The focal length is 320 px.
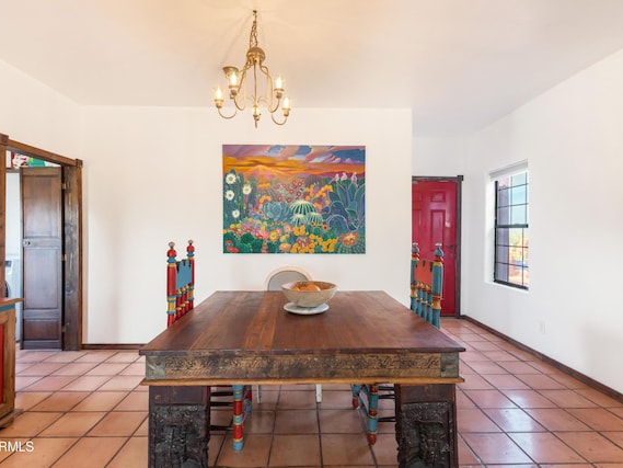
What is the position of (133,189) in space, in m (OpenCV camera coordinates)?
(-1.89, -0.48, 3.38)

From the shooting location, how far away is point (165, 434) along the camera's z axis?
1.24m

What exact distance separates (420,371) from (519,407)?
5.45 feet

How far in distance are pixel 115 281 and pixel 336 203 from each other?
249cm

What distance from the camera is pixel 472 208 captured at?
14.7ft

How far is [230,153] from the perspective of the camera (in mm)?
3408

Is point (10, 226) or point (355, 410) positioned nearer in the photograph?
point (355, 410)

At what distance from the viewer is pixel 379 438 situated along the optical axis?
1943 millimetres

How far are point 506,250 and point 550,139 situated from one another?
1.43 metres

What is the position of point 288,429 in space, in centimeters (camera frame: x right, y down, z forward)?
(-15, 124, 204)

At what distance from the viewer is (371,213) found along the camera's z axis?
11.5 feet

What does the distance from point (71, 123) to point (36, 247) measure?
1.33 meters

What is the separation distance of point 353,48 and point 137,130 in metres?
2.39

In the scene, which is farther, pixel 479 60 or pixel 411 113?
pixel 411 113

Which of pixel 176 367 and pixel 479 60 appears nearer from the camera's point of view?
pixel 176 367

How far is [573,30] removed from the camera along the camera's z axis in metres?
2.17

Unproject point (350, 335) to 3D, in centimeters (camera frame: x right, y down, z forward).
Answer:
(17, 44, 139)

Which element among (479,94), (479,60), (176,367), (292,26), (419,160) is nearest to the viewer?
(176,367)

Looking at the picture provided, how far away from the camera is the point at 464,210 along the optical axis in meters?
4.62

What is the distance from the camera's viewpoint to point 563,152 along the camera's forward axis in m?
2.95

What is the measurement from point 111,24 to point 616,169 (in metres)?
3.74

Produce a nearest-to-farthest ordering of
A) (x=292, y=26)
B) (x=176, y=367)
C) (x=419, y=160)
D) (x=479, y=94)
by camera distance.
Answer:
1. (x=176, y=367)
2. (x=292, y=26)
3. (x=479, y=94)
4. (x=419, y=160)

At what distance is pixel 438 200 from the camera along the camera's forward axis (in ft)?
15.2
